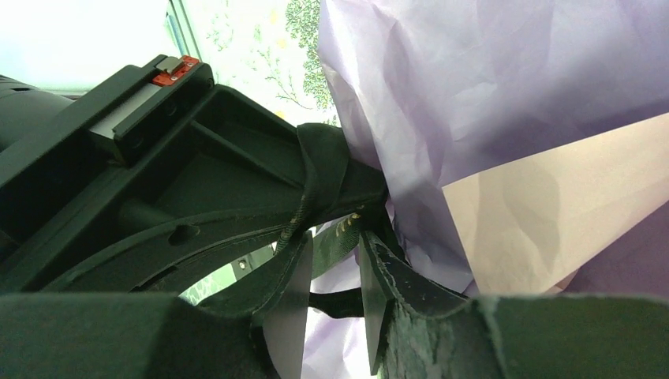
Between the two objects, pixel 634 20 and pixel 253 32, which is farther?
pixel 253 32

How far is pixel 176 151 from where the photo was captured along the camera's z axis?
124 millimetres

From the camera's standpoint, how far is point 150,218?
10.9 centimetres

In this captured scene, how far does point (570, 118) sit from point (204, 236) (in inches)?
4.64

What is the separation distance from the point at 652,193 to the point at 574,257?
19 millimetres

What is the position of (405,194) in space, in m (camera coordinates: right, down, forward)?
(0.024, 0.000, 0.121)

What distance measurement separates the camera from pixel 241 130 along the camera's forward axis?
14.6 centimetres

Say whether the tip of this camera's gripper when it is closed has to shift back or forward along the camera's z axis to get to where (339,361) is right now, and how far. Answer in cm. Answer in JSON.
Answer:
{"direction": "forward", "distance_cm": 5.3}

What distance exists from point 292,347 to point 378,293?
26 mm

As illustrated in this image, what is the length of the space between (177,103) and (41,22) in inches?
22.30

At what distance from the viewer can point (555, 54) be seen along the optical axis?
88 mm

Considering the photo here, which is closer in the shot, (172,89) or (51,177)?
(51,177)

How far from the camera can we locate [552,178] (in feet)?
0.23

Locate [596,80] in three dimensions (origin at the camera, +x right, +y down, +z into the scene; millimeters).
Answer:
(67, -29, 87)

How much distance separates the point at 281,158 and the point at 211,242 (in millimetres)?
43

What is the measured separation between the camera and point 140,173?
0.368 feet

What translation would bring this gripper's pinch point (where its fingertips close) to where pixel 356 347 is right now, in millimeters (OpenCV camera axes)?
(11, 71, 47)

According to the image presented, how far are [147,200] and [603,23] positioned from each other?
14.3 cm

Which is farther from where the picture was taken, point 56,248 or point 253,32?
point 253,32

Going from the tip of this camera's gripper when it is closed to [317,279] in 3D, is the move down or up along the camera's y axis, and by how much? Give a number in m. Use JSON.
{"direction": "down", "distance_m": 0.032}

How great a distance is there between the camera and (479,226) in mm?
78

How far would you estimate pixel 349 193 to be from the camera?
0.14 metres

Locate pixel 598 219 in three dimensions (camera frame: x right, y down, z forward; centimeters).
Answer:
(5.2, 0.5, 6.8)

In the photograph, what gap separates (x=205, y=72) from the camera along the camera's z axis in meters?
0.14

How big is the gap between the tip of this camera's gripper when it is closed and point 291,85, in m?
0.20

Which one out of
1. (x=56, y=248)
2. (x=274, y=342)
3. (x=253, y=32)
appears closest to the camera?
(x=274, y=342)

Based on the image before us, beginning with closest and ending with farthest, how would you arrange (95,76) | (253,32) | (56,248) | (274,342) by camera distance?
1. (274,342)
2. (56,248)
3. (253,32)
4. (95,76)
